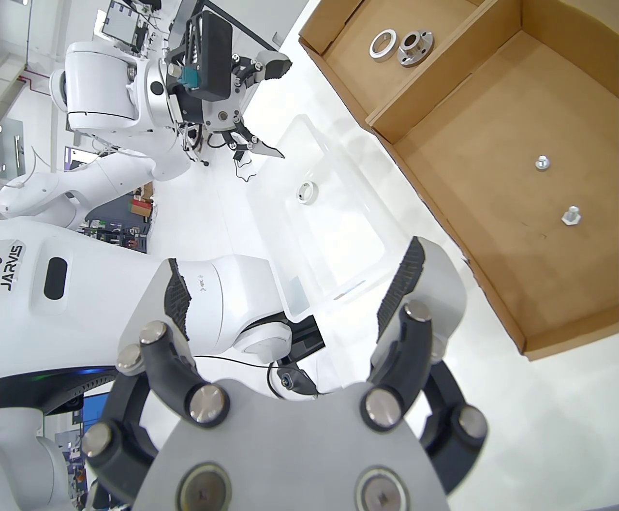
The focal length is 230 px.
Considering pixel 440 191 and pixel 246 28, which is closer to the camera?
pixel 440 191

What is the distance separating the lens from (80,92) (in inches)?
9.78

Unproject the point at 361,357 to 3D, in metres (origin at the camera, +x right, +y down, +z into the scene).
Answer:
(0.103, 0.179, 0.371)

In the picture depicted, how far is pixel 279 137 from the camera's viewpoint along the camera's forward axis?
0.584 metres

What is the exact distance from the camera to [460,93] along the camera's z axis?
0.955 ft

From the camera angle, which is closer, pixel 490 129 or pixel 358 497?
pixel 358 497

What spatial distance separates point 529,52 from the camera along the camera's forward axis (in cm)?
23.4

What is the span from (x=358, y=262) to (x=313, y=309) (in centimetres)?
11.1

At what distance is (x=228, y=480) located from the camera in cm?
4.7

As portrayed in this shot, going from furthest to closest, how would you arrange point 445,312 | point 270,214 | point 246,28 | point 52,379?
point 246,28, point 270,214, point 52,379, point 445,312

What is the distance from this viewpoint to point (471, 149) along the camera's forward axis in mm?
279

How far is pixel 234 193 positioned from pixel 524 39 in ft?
7.126

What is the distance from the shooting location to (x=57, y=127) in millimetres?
3754

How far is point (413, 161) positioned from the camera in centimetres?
33.2

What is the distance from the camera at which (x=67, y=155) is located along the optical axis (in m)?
3.601

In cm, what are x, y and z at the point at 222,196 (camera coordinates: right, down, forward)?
(-78.5, -52.3, 238.6)

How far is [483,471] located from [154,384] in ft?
1.244

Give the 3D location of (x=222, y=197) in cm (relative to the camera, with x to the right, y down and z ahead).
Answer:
(-78.9, -51.7, 238.3)

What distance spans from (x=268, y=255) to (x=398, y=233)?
21.9cm

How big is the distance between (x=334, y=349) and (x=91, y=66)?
52.1 centimetres

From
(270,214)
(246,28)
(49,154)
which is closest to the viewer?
(270,214)

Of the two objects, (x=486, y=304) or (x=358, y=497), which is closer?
(x=358, y=497)
